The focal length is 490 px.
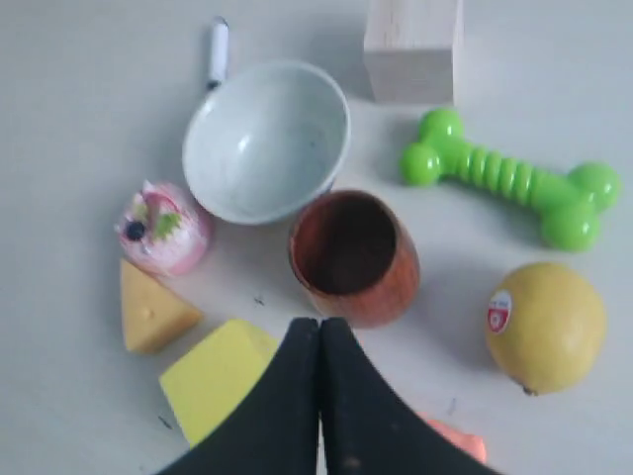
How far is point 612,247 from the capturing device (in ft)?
1.01

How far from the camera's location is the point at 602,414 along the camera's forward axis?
10.96 inches

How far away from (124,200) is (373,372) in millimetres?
398

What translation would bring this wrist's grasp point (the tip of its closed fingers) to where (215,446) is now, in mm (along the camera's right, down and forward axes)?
(-15, -3, -54)

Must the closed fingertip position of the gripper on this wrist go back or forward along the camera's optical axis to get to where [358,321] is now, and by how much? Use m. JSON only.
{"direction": "forward", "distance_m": 0.175}

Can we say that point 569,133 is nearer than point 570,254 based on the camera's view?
No

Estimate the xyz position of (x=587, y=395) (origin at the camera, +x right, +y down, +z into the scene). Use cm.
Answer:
(15.7, 10.2, 28.4)

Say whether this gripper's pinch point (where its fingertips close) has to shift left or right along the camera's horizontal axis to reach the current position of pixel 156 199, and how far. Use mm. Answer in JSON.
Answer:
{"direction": "left", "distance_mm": 120}

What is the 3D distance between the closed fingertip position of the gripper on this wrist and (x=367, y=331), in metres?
0.22

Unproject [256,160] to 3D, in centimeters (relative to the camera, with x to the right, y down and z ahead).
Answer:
(-4.8, -4.8, 40.1)

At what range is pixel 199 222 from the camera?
37.7cm

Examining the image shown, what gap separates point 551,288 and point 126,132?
0.39 metres

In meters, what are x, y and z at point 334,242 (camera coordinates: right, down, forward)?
(0.013, 0.016, 0.327)

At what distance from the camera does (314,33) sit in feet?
1.45

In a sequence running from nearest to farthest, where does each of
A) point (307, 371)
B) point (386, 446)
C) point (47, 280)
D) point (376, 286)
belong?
1. point (386, 446)
2. point (307, 371)
3. point (376, 286)
4. point (47, 280)

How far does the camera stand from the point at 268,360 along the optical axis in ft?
0.98

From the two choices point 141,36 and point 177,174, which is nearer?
point 177,174

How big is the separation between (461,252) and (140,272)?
0.767 feet

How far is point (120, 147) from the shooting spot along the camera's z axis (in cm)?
46.6

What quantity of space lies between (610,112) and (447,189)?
120 millimetres

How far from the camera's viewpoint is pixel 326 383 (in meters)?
0.09

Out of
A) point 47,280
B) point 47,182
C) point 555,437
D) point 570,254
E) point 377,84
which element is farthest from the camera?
point 47,182

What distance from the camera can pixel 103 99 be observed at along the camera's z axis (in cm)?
49.6

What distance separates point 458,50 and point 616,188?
0.14 m

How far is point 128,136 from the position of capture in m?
0.47

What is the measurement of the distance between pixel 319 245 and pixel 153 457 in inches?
7.57
